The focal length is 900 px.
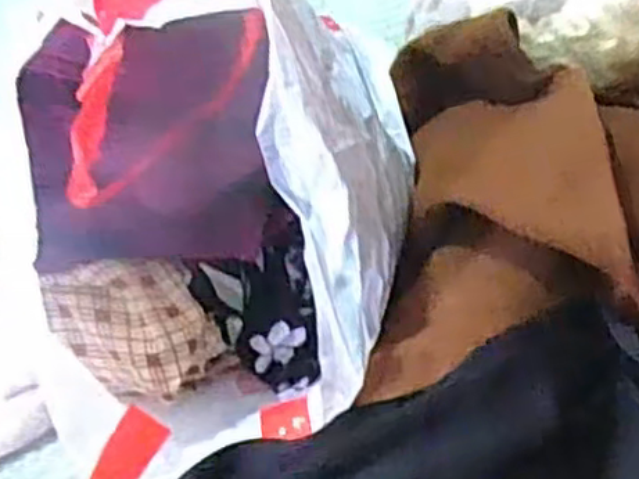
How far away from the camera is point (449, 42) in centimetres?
60.7

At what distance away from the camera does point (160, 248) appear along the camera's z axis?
1.868 ft

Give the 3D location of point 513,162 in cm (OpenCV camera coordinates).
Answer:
(12.2, -4.8, 55.2)

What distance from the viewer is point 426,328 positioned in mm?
551

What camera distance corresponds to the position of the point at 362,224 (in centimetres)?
54.3

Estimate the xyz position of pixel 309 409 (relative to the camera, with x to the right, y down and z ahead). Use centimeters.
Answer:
(-0.3, 10.1, 54.2)

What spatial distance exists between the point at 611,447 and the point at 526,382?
6.2cm

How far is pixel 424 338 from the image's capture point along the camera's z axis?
547mm

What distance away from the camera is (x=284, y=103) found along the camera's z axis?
1.645 ft

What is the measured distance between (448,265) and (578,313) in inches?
3.48

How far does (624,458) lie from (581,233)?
0.135 metres

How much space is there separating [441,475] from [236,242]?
0.193 meters

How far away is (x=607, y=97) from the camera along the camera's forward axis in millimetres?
623

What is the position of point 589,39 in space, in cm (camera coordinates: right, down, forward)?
(18.8, -13.9, 60.4)

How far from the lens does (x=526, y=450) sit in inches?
19.05

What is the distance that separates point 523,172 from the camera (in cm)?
54.5

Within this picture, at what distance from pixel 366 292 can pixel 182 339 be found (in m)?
0.111
